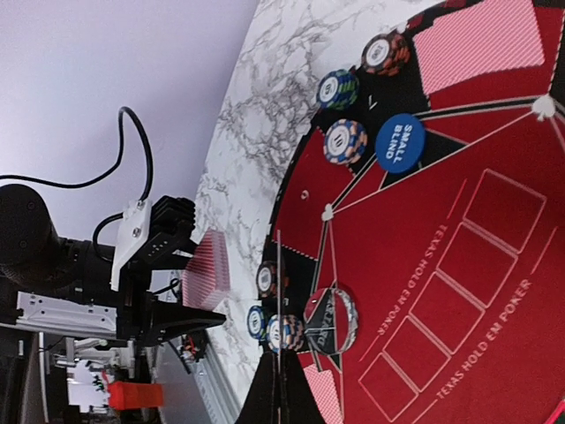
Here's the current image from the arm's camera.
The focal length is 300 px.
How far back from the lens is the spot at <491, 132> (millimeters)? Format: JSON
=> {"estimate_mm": 157}
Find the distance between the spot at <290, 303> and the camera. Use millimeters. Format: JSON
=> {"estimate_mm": 312}
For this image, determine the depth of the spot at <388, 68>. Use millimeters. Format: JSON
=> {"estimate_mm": 225}
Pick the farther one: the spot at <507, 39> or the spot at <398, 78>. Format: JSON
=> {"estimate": "spot at <398, 78>"}
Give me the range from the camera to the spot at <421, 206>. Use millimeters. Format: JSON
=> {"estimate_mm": 199}
